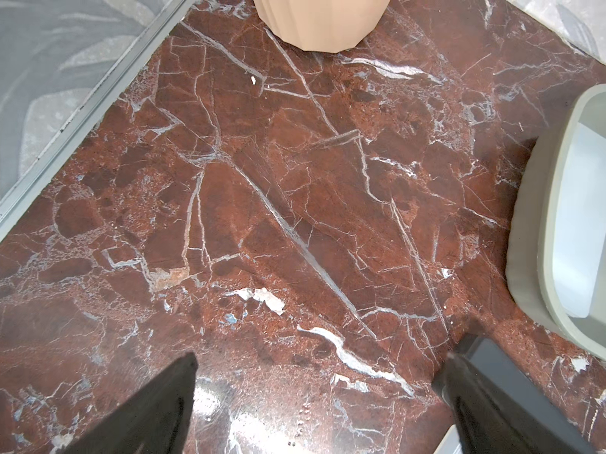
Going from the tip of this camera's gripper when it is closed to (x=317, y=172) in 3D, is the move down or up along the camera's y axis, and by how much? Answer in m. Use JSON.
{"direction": "up", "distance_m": 0.103}

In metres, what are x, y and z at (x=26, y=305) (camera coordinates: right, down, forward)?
(-0.227, 0.061, 0.225)

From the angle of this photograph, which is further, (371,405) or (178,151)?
(178,151)

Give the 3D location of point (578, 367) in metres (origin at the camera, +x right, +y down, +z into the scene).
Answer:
(0.294, 0.140, 0.253)

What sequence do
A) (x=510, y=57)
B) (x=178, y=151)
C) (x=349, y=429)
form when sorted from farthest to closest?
1. (x=510, y=57)
2. (x=178, y=151)
3. (x=349, y=429)

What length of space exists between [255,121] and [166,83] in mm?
95

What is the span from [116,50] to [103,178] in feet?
0.552

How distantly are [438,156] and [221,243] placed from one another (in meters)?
0.250

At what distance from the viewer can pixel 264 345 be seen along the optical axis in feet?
0.766

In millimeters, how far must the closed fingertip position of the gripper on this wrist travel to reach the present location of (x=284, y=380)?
157

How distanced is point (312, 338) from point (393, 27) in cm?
34.7

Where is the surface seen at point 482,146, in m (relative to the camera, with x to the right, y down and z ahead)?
(0.212, -0.089, 0.287)

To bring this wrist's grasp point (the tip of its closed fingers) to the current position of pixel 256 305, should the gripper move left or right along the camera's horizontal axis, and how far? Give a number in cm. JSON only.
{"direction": "left", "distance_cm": 4.8}

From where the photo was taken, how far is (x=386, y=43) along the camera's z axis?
0.978ft

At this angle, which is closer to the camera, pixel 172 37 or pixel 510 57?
pixel 172 37

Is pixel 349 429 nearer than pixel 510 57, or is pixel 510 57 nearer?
pixel 349 429

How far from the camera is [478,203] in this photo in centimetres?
27.4

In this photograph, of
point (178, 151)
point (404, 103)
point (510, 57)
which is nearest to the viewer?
point (178, 151)

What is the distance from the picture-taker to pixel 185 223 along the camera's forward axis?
0.806 ft

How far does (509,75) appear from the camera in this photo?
0.307 m

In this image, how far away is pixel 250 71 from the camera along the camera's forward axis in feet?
0.909

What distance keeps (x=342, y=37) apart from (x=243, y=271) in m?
0.244

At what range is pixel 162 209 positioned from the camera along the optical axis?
24.6cm

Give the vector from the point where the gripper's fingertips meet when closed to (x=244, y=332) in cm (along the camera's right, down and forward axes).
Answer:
(-5.8, 3.9, 13.9)

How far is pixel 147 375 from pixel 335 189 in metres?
0.228

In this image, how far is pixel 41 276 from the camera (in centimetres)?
22.9

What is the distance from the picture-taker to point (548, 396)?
0.807 ft
